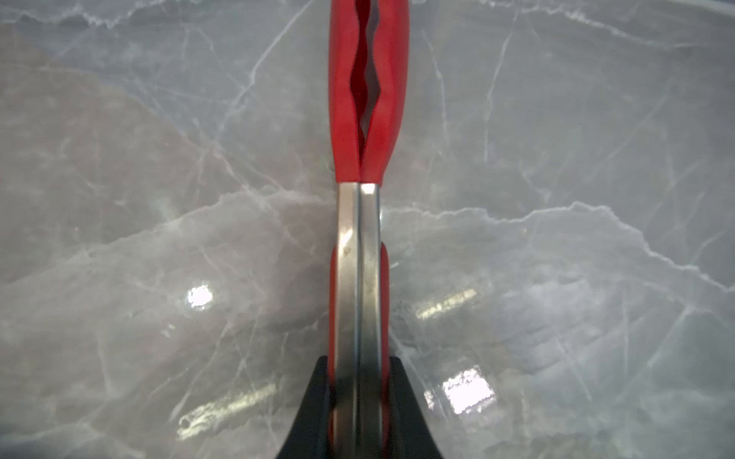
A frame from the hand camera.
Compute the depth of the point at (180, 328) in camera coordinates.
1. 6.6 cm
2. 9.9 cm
2.

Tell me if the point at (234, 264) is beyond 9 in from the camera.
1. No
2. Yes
1.

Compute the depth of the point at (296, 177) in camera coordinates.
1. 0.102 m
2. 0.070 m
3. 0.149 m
1.

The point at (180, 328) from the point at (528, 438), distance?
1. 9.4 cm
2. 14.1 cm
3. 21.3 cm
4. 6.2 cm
2.

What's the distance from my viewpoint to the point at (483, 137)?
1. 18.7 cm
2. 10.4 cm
2.

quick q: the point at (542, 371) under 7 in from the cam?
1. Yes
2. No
1.

